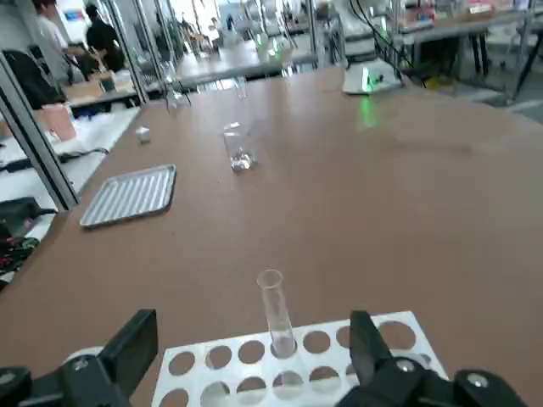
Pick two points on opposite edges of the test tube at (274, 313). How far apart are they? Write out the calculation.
Physical span: about 1.7 cm
Opposite edges: (266, 316), (287, 311)
Span in pixels = sqrt((287 - 266)^2 + (316 - 311)^2) = 22 px
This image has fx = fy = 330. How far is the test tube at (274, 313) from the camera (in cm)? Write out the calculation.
Distance = focal length * physical span / span in pixels = 330 * 1.7 / 22 = 25.5 cm
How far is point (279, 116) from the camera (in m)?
1.197
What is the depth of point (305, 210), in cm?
63.1
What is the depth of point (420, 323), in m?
0.383
